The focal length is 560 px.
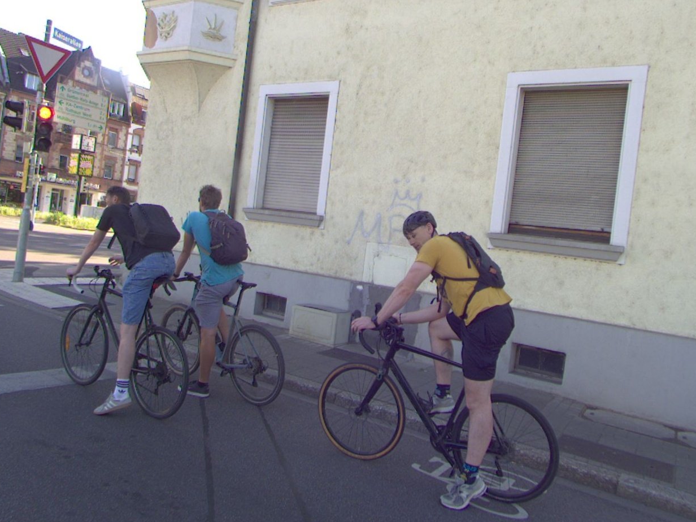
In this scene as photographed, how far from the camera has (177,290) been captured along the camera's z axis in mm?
4468

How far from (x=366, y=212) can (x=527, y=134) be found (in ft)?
7.67

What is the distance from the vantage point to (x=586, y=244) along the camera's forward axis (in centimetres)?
610

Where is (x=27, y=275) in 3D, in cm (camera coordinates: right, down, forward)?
(-631, 28, 1111)

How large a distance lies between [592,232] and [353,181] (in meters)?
3.23

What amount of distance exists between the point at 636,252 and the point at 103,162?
66850 mm

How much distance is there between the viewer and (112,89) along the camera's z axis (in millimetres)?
66525

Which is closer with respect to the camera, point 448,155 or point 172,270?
point 172,270

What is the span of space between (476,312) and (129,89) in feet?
238

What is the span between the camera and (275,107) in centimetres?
887

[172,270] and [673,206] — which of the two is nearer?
[172,270]

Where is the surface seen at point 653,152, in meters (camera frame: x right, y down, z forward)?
(3.28, -1.12, 5.89)

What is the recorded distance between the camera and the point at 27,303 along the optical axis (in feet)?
28.2

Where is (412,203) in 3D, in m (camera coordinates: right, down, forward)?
(0.86, -0.74, 7.40)

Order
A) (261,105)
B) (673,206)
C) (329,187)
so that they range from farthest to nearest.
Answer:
(261,105)
(329,187)
(673,206)

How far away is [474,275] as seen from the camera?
3600 millimetres

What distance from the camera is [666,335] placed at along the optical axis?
579 centimetres

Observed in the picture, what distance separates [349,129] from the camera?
7920 millimetres

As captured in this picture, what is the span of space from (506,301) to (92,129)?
990 centimetres

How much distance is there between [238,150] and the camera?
29.2ft

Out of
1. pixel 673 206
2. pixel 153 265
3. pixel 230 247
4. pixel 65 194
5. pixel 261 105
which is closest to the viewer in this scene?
pixel 153 265

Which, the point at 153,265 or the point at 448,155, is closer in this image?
the point at 153,265

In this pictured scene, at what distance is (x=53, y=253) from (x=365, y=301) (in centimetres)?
1338
